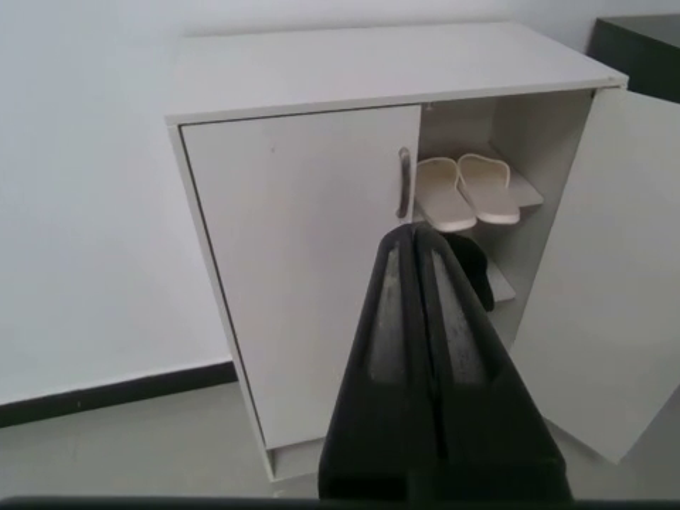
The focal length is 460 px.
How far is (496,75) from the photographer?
1.703ft

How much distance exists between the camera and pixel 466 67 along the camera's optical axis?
54.2 centimetres

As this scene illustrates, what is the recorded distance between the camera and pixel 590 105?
1.855ft

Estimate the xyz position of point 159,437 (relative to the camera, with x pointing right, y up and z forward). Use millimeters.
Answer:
(-392, -396, 1036)

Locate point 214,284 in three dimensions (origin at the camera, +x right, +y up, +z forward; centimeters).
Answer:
(-15.1, -3.5, 57.4)

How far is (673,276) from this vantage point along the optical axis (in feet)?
1.92

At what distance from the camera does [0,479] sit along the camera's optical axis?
3.239 feet

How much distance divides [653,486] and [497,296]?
0.63 m

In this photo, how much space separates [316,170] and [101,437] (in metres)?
0.87

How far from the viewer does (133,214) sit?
2.687ft

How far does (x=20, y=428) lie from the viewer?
41.90 inches

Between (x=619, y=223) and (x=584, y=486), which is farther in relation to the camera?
(x=584, y=486)

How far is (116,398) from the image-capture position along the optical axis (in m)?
1.08

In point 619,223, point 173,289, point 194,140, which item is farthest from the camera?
point 173,289

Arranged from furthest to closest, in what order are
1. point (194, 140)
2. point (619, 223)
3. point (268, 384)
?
point (268, 384), point (619, 223), point (194, 140)

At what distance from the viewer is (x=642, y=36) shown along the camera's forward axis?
0.67 m

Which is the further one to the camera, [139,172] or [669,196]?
[139,172]

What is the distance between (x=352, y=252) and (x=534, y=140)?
1.169 feet

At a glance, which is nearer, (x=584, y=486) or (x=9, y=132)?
(x=9, y=132)

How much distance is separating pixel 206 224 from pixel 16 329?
636 millimetres

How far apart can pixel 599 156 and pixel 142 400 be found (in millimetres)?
1050

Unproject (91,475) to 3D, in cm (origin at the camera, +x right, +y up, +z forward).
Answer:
(-50.7, -45.1, 98.3)

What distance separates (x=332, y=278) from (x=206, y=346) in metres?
0.54
